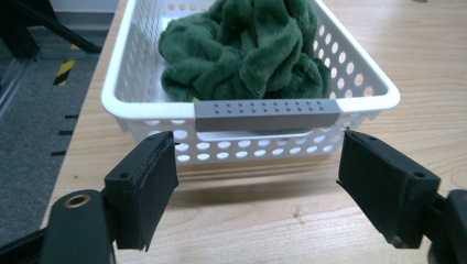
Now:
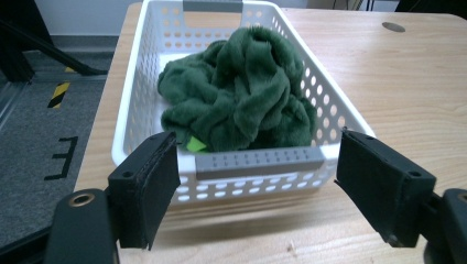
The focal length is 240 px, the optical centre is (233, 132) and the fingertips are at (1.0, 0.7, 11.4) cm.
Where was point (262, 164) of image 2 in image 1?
[270, 113]
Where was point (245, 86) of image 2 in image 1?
[253, 40]
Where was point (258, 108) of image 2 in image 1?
[266, 61]
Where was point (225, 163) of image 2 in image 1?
[228, 110]
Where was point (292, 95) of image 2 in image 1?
[304, 53]
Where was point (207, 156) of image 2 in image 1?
[208, 103]
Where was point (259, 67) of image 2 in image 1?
[269, 16]
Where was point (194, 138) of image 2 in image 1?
[196, 98]
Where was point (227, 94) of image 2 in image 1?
[233, 50]
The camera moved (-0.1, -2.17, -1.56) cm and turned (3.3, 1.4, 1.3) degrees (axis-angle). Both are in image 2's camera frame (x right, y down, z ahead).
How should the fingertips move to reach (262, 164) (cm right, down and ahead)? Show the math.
In image 1: (270, 113)
Lens distortion: small
Corrected for the turn = (270, 113) rotated by (-3.3, -1.4, -1.3) degrees = (264, 126)
Shift in y = 126 - 164 = -38 px
Pixels from centre = 126 - 132 = -6 px
Depth = (focal length × move down - pixels from centre × move ahead) / shift = (240 × (-2.17) - (-6) × (-1.56)) / (-38) = (-520.8 - 9.36) / (-38) = -530.16 / (-38) = 14.0 cm
Right of the camera = (x - centre x) × depth / focal length = (262 - 233) × 14.0 / 240 = 1.7 cm
Down from the camera = (y - centre y) × depth / focal length = (164 - 132) × 14.0 / 240 = 1.9 cm
Offset = (right, down, depth) - fingertips = (1.7, 1.9, 14.0) - (1.0, 0.7, 11.4) = (0.7, 1.2, 2.6) cm
Between the fingers? no
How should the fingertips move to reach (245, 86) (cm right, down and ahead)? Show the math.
In image 1: (253, 40)
Lens distortion: small
Corrected for the turn = (253, 40) rotated by (-3.3, -1.4, -1.3) degrees = (245, 55)
Shift in y = 55 - 86 = -31 px
Pixels from centre = 55 - 132 = -77 px
Depth = (focal length × move down - pixels from centre × move ahead) / shift = (240 × (-2.17) - (-77) × (-1.56)) / (-31) = (-520.8 - 120.12) / (-31) = -640.92 / (-31) = 20.7 cm
Right of the camera = (x - centre x) × depth / focal length = (245 - 233) × 20.7 / 240 = 1.0 cm
Down from the camera = (y - centre y) × depth / focal length = (86 - 132) × 20.7 / 240 = -4.0 cm
Offset = (right, down, depth) - fingertips = (1.0, -4.0, 20.7) - (1.0, 0.7, 11.4) = (0.0, -4.7, 9.3) cm
Between the fingers? no
